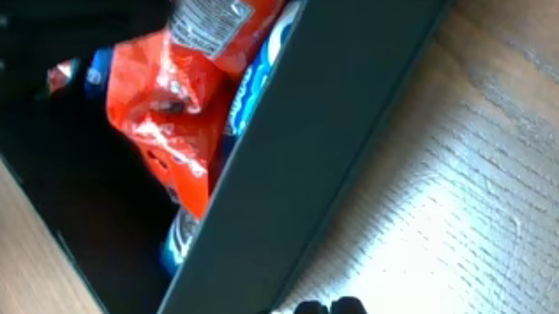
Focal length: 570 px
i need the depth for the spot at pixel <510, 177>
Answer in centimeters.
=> I'd estimate 21.1 centimeters.
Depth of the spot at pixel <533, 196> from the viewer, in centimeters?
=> 20.6 centimeters from the camera.
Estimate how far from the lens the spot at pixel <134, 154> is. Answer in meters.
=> It's 0.351 meters away.
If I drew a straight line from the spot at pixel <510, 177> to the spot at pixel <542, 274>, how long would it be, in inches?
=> About 1.5 inches apart.
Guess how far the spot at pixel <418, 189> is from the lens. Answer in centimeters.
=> The depth is 23.7 centimeters.
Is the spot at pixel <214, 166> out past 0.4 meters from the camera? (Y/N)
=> N.
